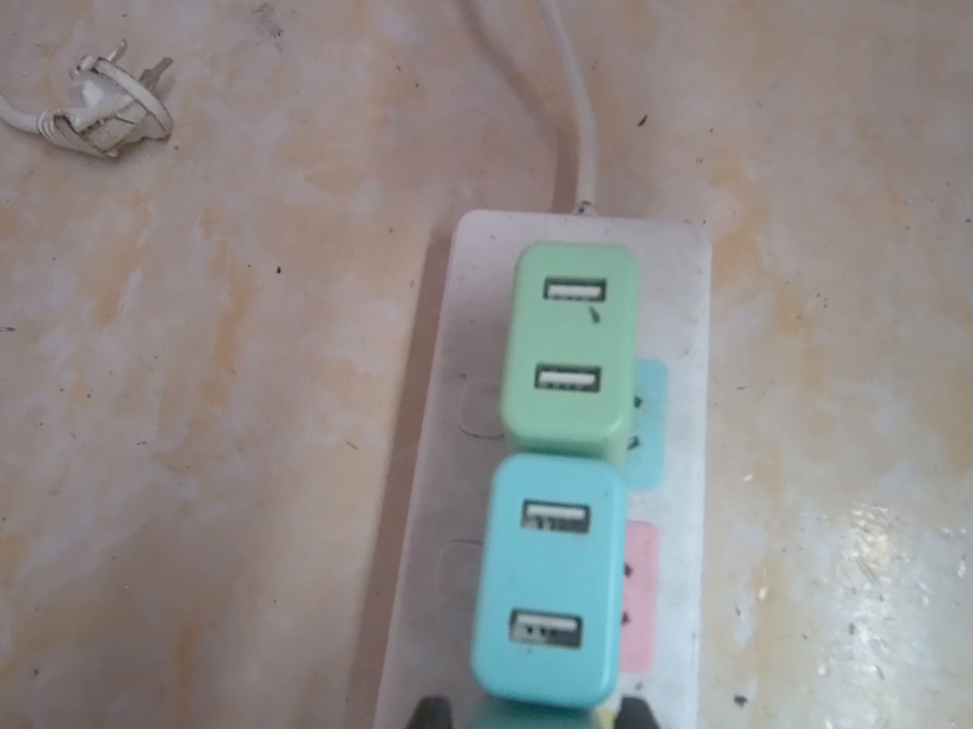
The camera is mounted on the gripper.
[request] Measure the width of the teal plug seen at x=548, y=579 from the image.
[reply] 2.5 centimeters
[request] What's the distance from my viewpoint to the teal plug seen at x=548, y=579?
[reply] 9.7 centimeters
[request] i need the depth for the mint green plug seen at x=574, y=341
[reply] 10.7 centimeters
